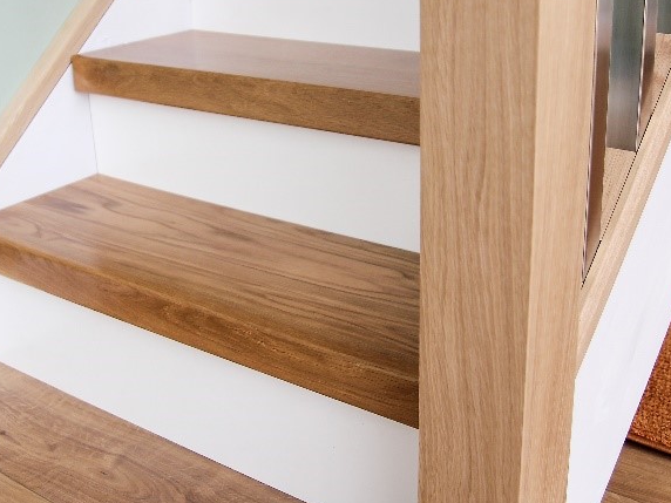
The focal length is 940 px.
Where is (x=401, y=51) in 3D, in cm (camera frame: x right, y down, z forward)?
(10, -30, 137)

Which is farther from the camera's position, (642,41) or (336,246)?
(336,246)

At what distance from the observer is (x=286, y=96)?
47.0 inches

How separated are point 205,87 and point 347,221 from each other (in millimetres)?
274

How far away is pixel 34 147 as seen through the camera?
1428mm

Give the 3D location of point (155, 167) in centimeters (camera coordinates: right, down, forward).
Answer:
(-28, -13, 144)

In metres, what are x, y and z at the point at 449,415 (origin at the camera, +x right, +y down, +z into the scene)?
(0.09, 0.13, 0.78)

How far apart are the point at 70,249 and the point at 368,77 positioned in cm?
45

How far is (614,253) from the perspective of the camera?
941mm

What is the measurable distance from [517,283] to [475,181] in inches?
3.2

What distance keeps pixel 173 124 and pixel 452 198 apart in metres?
0.75

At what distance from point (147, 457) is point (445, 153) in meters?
0.66

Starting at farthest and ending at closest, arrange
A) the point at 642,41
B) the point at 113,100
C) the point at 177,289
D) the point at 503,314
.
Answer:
the point at 113,100
the point at 177,289
the point at 642,41
the point at 503,314

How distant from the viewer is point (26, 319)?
4.44ft

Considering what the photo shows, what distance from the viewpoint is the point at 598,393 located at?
98cm

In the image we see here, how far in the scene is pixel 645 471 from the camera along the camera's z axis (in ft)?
3.82

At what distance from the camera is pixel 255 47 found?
1.44 metres

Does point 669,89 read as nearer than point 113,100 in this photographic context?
Yes

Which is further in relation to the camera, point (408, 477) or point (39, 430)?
point (39, 430)

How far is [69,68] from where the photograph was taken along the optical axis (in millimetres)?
1447

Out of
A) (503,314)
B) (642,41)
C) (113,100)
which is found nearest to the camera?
(503,314)

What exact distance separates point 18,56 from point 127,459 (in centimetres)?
63

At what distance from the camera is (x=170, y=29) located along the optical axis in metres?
1.61
